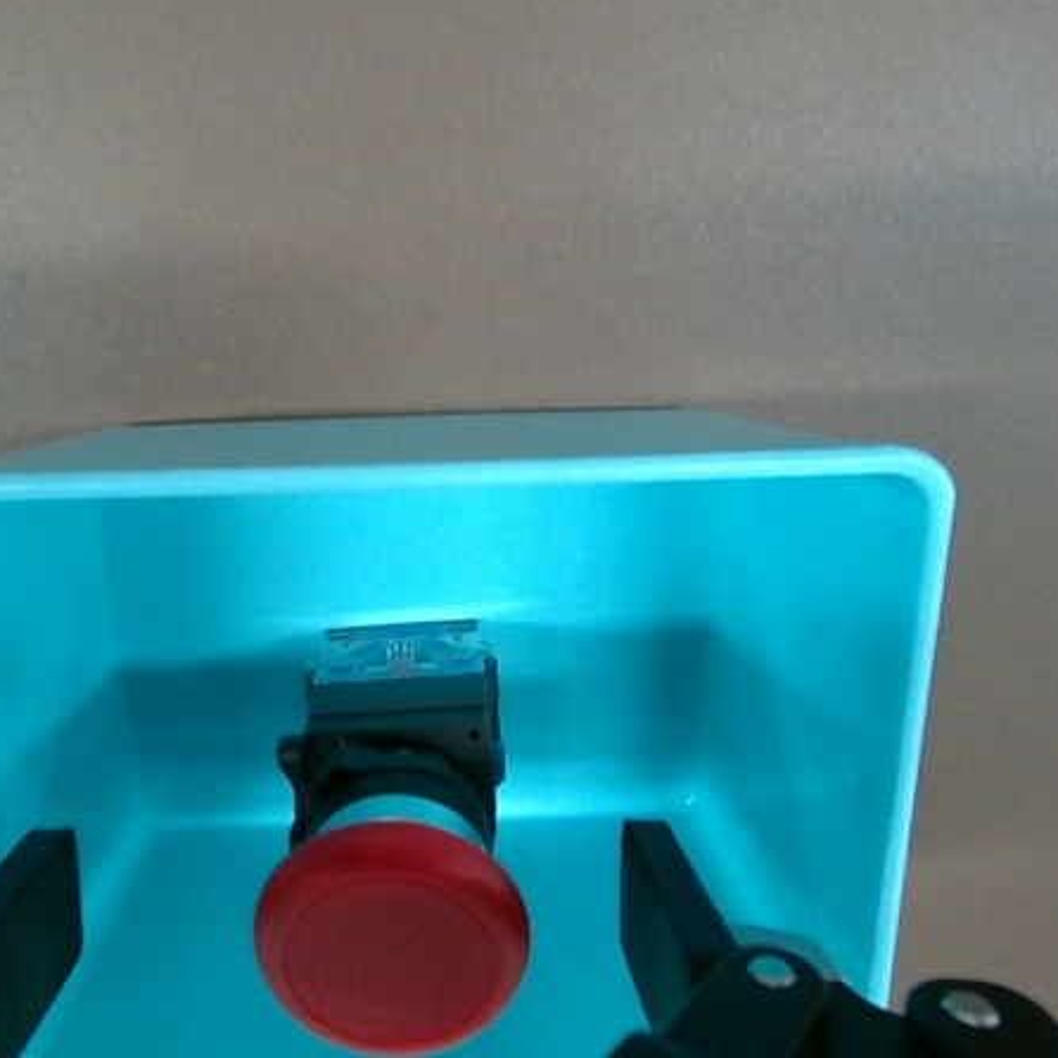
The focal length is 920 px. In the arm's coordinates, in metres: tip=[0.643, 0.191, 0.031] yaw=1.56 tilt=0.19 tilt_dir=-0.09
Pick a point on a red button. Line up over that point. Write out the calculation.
Red button: pixel (394, 938)
Going straight down, the gripper lands at: (355, 846)
Offset right in the picture: about 0.009 m
Offset up in the picture: about 0.015 m (measured in the arm's xy plane; from this camera angle, the point appears below the landing spot)
Picture right, in the arm's axes = (cos(yaw), sin(yaw)) = (cos(1.56), sin(1.56)) = (0.011, 1.000)
Picture up, in the arm's axes = (-sin(yaw), cos(yaw)) = (-1.000, 0.011)
Move = offset right * picture right + offset up * picture up = 0.009 * (0.011, 1.000) + 0.015 * (-1.000, 0.011) = (-0.015, 0.009) m
New position = tip + move = (0.643, 0.191) + (-0.015, 0.009) = (0.628, 0.200) m
Distance to move = sqrt((-0.015)^2 + 0.009^2) = 0.017 m
Lined up to begin with (within 0.02 m)? 0.017 < 0.02, so yes
